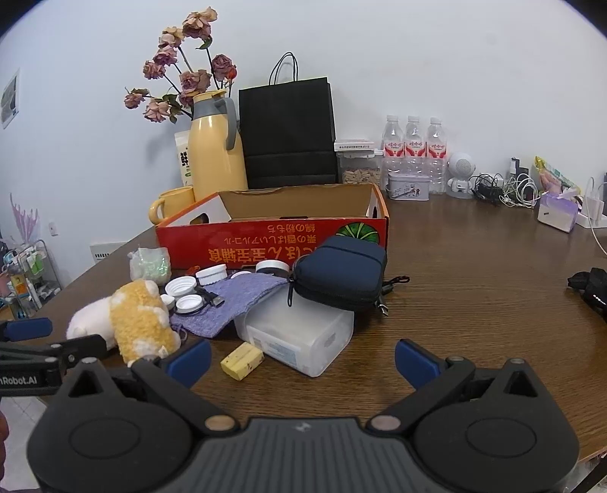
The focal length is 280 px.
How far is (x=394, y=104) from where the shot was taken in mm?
670

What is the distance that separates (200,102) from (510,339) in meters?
0.731

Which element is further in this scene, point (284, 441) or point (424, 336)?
point (424, 336)

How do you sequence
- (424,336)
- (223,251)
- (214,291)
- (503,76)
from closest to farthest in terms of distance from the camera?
(424,336) → (214,291) → (223,251) → (503,76)

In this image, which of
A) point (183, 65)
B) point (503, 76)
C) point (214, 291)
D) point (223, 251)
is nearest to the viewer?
point (214, 291)

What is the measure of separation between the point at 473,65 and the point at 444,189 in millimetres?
423

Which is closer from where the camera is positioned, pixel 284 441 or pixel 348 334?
pixel 284 441

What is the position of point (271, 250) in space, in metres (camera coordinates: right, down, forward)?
(-0.041, -0.029, 0.360)

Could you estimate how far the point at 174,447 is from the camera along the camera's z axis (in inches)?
1.72

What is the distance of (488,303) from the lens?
0.267 meters

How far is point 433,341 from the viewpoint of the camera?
231 mm

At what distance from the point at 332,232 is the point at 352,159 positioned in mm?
413

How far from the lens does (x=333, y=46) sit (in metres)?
0.614

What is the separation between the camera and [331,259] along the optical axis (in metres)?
0.242

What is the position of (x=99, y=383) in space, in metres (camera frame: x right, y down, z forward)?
(-0.058, 0.031, 0.061)

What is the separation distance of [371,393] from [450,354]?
82 mm

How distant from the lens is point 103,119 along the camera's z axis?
821mm

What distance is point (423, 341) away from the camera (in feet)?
0.764

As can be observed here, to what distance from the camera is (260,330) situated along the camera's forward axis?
21.7 cm

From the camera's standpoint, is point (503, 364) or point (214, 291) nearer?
point (503, 364)

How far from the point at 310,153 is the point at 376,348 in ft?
1.928

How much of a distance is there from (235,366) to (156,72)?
805 mm

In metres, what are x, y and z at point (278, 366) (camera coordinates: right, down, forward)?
(-0.021, 0.077, 0.224)
